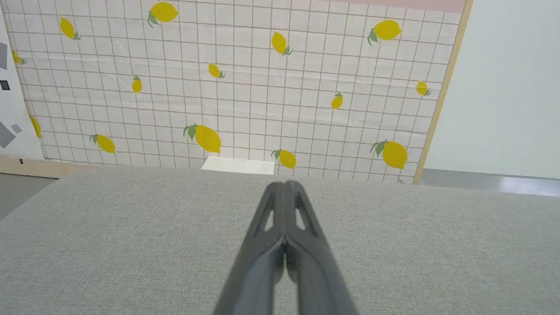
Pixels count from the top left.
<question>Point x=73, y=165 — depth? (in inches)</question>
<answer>40 inches.</answer>
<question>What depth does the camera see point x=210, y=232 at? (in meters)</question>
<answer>Estimated at 0.32 meters.</answer>
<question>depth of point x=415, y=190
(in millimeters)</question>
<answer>Around 450 millimeters.</answer>
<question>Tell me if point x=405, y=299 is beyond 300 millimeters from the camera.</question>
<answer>no</answer>
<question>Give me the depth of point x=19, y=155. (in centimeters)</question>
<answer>101 centimeters or so.</answer>
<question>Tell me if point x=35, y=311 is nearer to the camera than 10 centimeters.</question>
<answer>no</answer>
